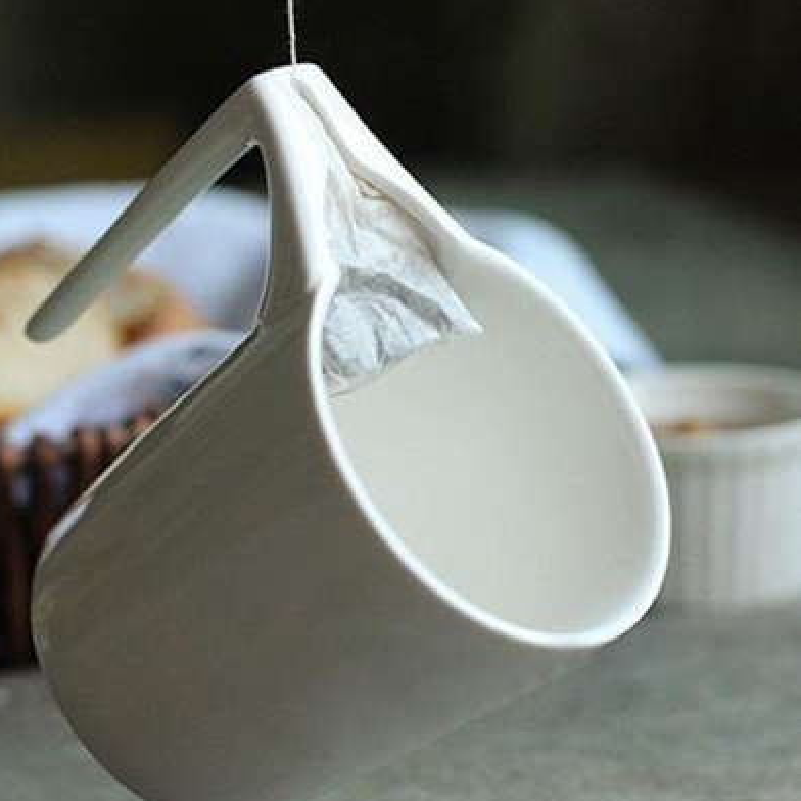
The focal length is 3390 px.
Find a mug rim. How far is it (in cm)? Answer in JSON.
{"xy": [421, 569], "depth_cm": 58.6}
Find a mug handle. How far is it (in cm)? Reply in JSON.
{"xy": [195, 174], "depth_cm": 64.7}
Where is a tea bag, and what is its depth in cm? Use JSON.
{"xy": [381, 285], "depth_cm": 62.6}
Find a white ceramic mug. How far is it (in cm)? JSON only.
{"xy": [340, 515], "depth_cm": 58.5}
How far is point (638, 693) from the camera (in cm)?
80.6
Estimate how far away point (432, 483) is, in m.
0.660
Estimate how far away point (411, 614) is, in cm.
58.6
